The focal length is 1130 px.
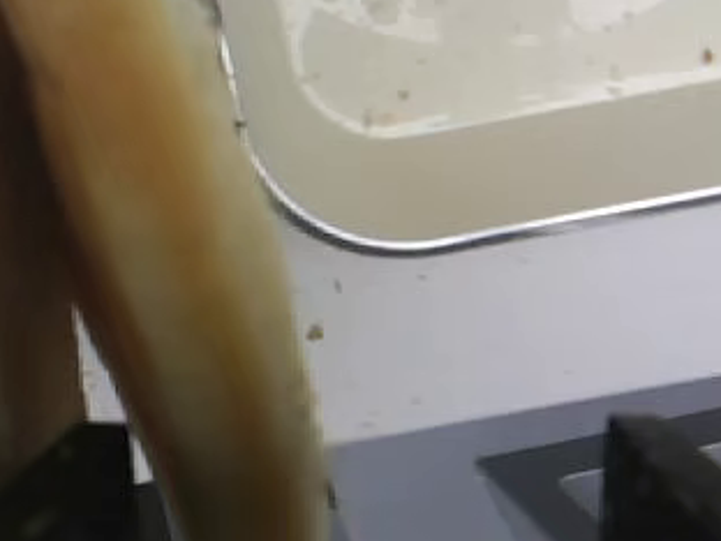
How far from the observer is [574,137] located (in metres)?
0.197

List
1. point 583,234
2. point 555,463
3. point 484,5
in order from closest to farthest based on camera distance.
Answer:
1. point 484,5
2. point 583,234
3. point 555,463

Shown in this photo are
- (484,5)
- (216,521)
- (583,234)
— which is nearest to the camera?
(216,521)

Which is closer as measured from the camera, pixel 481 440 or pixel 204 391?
pixel 204 391

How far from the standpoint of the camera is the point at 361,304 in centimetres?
22.2

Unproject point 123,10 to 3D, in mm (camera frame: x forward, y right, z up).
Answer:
(108, -23, 25)

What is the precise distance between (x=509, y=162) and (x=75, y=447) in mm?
107

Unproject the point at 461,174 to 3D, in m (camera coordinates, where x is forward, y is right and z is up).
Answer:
(0.194, 0.017, 0.017)

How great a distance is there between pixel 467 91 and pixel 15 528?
4.99 inches

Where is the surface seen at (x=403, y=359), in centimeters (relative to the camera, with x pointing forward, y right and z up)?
(23.1, 0.9, -1.8)

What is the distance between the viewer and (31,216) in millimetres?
135

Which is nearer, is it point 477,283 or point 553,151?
point 553,151

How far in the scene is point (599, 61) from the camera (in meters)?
0.198

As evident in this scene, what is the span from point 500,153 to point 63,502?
11.8 centimetres

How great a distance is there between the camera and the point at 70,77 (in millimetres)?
106

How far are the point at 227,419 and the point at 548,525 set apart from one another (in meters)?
0.345

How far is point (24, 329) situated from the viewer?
12.7 cm

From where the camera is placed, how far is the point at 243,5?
18.4 centimetres

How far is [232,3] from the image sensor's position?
18.3cm

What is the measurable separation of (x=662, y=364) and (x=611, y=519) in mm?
138

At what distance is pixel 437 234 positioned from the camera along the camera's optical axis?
0.185m

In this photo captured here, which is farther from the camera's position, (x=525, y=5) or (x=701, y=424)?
(x=701, y=424)

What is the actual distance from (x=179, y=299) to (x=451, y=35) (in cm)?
10.2
